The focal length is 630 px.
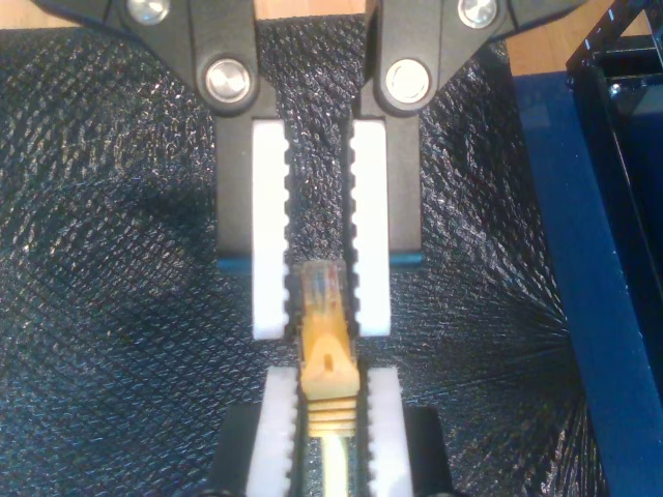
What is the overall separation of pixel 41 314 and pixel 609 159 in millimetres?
510

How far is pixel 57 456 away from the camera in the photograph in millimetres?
447

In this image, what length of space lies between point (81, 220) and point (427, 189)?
0.28 metres

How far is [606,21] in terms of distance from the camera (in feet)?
1.91

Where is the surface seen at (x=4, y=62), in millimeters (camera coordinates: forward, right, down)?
(504, -266, -146)

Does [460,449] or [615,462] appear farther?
[615,462]

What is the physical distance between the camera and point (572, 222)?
60.3cm

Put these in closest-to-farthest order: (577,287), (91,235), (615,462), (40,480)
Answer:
1. (40,480)
2. (91,235)
3. (615,462)
4. (577,287)

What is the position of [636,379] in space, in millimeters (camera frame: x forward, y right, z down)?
(563, 263, 118)

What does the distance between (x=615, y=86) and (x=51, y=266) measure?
52.7cm

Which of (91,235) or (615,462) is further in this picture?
(615,462)

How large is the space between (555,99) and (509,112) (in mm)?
102

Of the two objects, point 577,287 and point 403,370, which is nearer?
point 403,370

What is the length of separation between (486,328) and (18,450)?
1.183 ft

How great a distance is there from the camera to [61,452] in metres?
0.45

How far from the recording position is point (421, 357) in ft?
1.65

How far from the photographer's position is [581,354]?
0.56 m

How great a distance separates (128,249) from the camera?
0.49 m

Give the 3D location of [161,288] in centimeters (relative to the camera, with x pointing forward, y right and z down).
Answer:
(48.6, -13.7, 3.3)

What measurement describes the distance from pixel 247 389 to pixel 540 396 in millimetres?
349

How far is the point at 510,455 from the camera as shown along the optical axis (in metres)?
0.49

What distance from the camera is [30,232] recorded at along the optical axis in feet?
1.58

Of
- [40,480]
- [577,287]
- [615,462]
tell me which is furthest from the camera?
[577,287]
